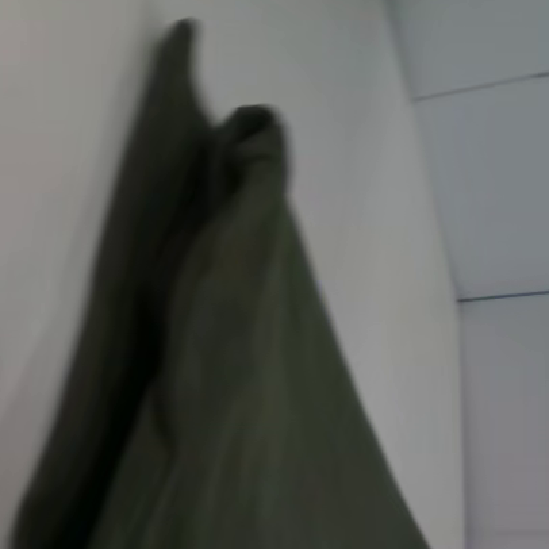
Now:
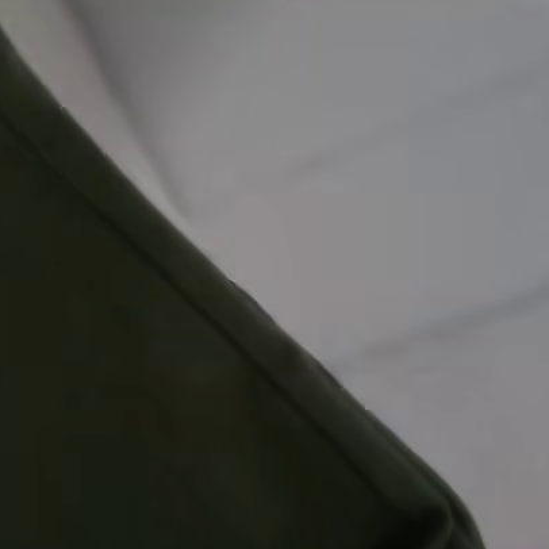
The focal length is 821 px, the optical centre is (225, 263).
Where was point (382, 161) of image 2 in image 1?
out of view
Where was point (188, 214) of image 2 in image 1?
[422, 106]
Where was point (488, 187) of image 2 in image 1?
out of view
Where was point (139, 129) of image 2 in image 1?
[402, 10]
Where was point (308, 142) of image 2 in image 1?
out of view
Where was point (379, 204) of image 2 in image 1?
out of view
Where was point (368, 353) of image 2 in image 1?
out of view
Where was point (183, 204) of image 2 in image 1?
[420, 95]
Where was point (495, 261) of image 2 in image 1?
out of view
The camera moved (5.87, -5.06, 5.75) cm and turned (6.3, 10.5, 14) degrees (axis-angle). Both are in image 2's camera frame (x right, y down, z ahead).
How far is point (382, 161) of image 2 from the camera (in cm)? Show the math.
In image 1: out of view, so can't triangulate
Depth ≈ 100.4 cm
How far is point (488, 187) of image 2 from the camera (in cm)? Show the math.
In image 1: out of view, so can't triangulate
Depth ≈ 104.7 cm
